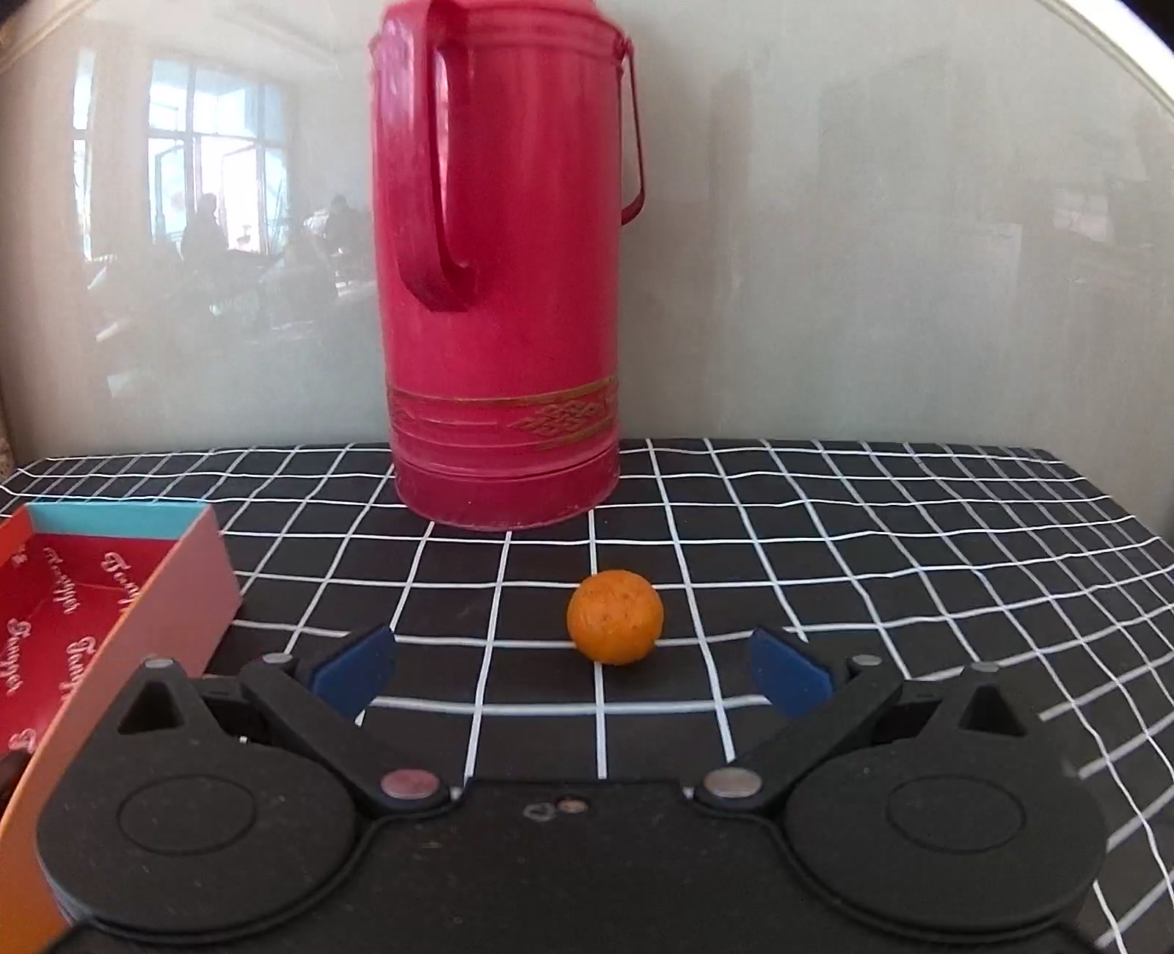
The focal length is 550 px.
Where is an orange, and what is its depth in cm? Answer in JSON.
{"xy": [617, 610], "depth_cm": 20.6}
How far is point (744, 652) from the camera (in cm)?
22.3
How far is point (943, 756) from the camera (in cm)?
5.3
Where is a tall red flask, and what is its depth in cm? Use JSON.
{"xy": [499, 207], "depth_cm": 22.7}
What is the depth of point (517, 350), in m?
0.27
